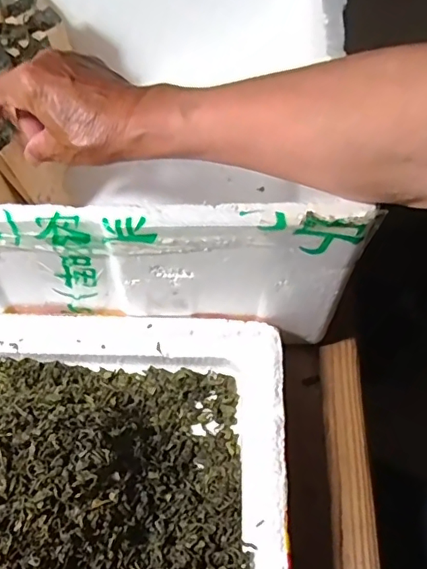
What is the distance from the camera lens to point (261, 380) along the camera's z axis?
0.424 meters

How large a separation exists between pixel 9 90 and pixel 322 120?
22.7cm

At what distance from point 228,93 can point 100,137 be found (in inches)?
3.74

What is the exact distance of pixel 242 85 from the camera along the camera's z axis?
1.230 ft

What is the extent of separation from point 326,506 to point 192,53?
0.507 meters

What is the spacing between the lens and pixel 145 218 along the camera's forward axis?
363 millimetres

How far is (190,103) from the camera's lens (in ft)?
1.254

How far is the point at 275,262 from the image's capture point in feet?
1.278

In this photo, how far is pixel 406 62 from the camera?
31.7 cm

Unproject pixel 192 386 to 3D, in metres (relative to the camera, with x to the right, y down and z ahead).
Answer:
(-0.019, 0.089, 0.435)

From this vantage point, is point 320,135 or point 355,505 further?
point 355,505

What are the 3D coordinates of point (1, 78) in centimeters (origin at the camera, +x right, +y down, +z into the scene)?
(-15.8, -14.6, 40.4)

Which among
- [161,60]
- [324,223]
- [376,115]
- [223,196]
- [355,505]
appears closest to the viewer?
[376,115]

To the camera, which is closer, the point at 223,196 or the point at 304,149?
the point at 304,149

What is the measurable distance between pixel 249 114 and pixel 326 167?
0.194ft

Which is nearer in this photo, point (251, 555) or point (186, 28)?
point (251, 555)

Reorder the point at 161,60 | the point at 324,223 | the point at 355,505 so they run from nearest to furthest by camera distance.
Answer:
the point at 324,223 < the point at 355,505 < the point at 161,60

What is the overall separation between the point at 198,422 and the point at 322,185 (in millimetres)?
203

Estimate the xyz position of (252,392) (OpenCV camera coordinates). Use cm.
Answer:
(3.1, 9.1, 42.4)

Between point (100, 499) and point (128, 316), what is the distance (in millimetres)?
161

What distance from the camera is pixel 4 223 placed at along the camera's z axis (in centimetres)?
36.3

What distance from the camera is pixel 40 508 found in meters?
0.321

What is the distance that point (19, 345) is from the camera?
1.438 ft
